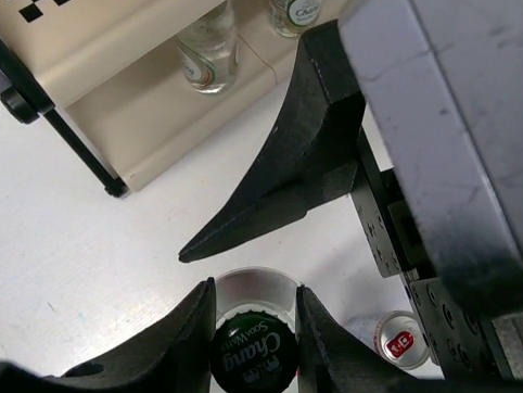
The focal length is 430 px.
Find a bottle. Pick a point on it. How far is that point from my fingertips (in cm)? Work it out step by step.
Where the fingertips would meet: at (259, 294), depth ≈ 14.9 cm
Bottle: at (206, 45), depth ≈ 42.2 cm
Forward = object depth - fingertip depth = 42.2 - 14.9 = 27.3 cm
Right of the fingertips ≈ -6.3 cm
Down from the fingertips ≈ -21.6 cm
Distance = √(forward² + right² + down²) = √(27.3² + (-6.3)² + (-21.6)²) = 35.4 cm
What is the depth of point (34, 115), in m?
0.293
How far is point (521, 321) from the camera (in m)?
0.087
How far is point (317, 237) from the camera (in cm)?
52.2
